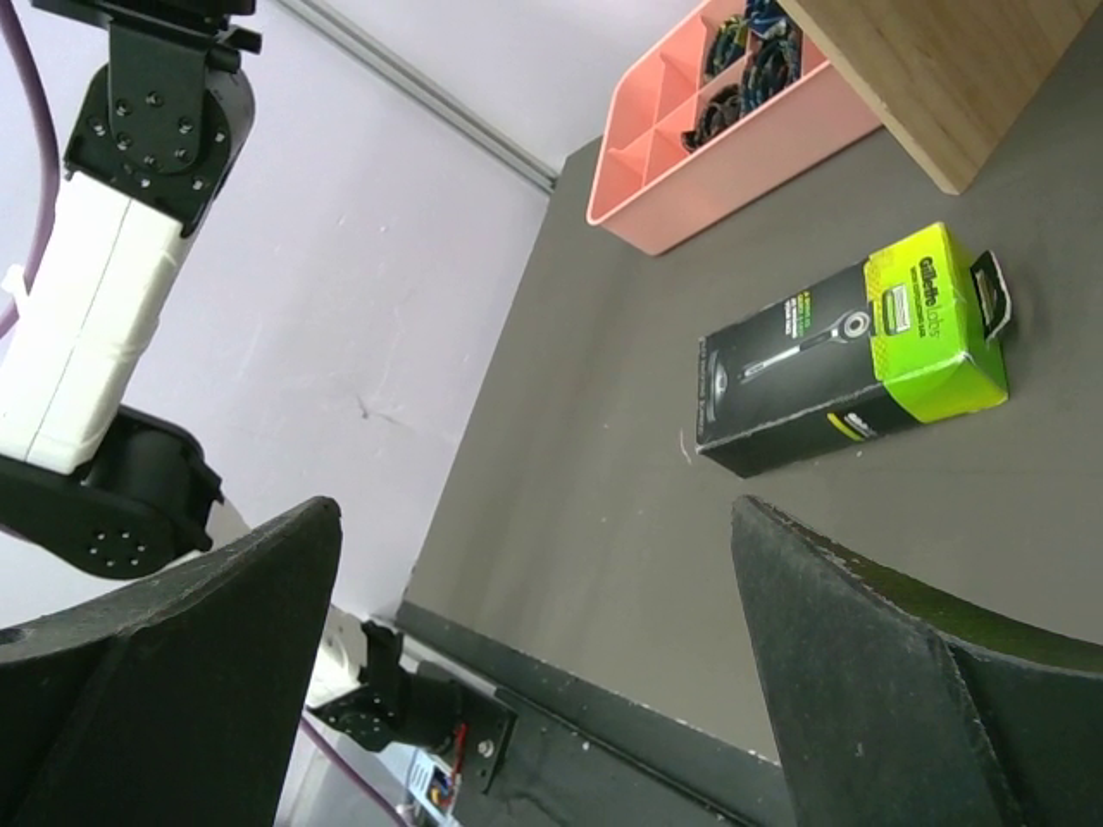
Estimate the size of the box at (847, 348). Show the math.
Physical span: about 19.6 cm
Edges: (698, 391), (1008, 302)
Span in pixels = sqrt((1008 - 698)^2 + (391 - 302)^2) = 323 px
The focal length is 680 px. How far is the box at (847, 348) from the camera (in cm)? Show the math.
Depth = focal length * physical span / span in pixels = 680 * 19.6 / 323 = 41.3 cm
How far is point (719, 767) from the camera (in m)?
0.421
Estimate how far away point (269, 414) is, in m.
0.879
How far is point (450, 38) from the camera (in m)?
0.904
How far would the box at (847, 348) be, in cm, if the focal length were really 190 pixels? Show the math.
Depth = focal length * physical span / span in pixels = 190 * 19.6 / 323 = 11.5 cm
